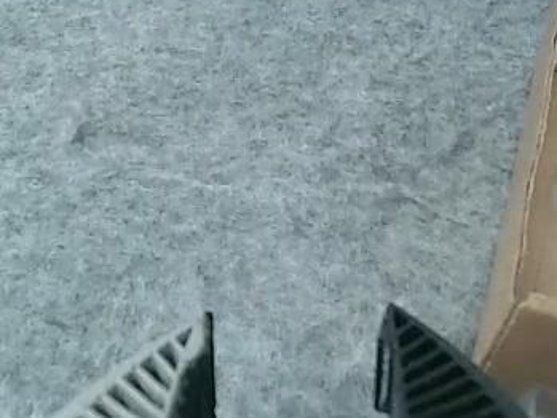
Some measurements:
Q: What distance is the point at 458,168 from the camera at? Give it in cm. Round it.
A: 28 centimeters, roughly.
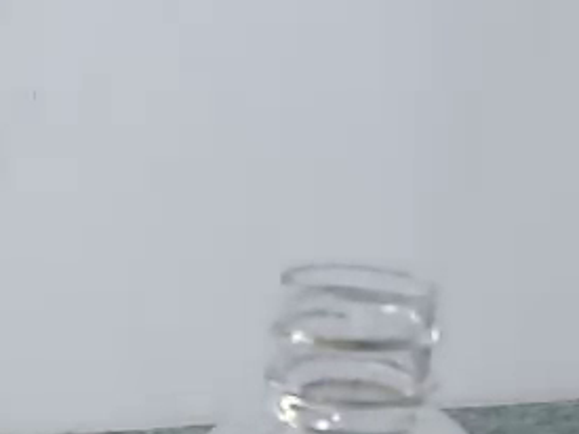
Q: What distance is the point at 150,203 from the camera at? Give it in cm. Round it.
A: 46 centimeters, roughly.
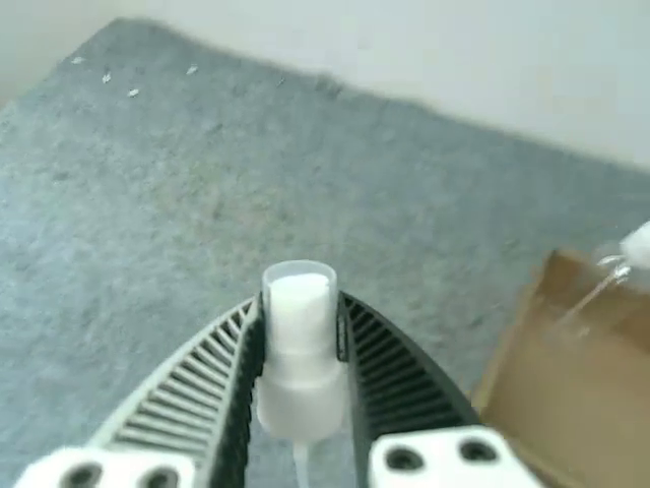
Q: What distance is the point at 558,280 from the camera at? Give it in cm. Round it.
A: 35 centimeters, roughly.
